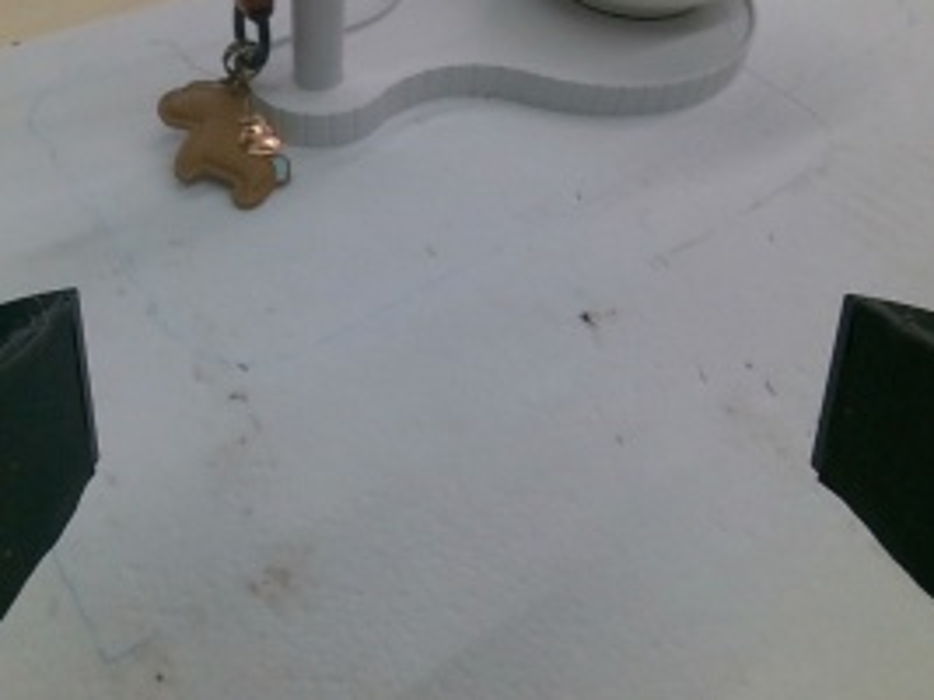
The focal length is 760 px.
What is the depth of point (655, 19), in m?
0.34
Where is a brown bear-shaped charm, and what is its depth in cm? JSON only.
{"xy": [232, 148], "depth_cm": 27.6}
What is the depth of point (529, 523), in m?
0.20
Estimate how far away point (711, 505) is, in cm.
20.6
